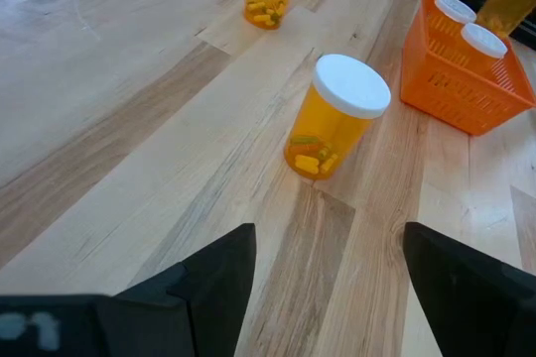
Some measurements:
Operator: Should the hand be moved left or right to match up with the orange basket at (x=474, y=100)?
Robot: right
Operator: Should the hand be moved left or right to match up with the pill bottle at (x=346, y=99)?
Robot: right
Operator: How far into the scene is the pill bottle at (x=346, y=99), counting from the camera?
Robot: about 16.1 cm
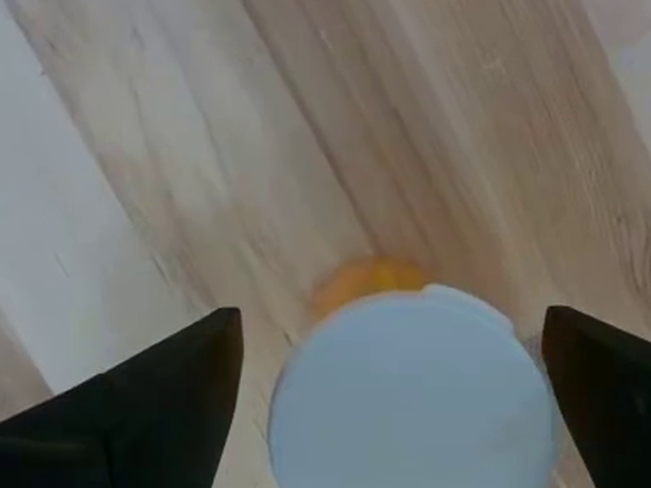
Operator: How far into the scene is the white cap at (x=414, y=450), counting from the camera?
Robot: about 8.4 cm
